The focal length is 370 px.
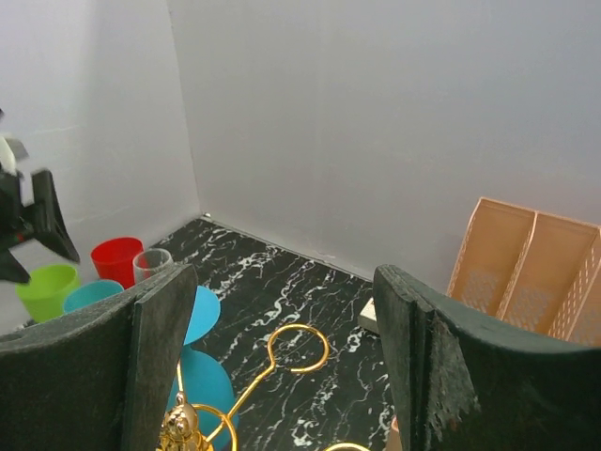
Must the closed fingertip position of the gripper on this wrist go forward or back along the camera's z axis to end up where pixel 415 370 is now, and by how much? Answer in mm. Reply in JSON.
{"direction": "back", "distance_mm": 51}

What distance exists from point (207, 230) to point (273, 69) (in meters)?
0.450

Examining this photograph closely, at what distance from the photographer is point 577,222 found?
52.0cm

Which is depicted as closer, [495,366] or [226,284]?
[495,366]

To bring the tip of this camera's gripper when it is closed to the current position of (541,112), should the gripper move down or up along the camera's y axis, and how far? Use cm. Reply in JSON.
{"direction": "up", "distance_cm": 19.4}

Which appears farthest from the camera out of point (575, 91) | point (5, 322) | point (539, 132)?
point (5, 322)

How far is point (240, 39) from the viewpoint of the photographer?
76.7cm

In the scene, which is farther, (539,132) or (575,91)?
(539,132)

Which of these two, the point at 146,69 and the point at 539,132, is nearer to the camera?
the point at 539,132

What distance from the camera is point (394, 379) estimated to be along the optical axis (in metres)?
0.119

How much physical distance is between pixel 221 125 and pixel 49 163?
0.371m

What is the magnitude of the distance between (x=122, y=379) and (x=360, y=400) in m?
0.561

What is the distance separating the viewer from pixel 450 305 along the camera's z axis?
0.096 meters

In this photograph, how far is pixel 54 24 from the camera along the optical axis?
0.640 metres

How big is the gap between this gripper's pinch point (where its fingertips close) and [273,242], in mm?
799

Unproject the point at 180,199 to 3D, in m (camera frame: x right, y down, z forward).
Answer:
(-0.330, -0.080, 1.012)

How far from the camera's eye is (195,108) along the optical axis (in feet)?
2.996

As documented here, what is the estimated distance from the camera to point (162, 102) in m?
0.872

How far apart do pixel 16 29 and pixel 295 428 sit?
0.772 metres

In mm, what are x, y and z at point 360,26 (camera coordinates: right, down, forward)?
(103, -352, 639)

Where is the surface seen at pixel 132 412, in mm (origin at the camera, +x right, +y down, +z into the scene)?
(-42, 46, 92)

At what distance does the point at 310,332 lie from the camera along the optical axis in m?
0.697

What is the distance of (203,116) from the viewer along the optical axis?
914mm

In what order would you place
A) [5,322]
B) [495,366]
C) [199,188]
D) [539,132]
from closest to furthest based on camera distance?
1. [495,366]
2. [539,132]
3. [5,322]
4. [199,188]

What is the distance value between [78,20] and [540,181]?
856mm

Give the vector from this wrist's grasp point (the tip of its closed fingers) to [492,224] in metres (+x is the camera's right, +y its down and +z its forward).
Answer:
(0.312, -0.024, 0.433)

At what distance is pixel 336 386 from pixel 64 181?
65.1 cm
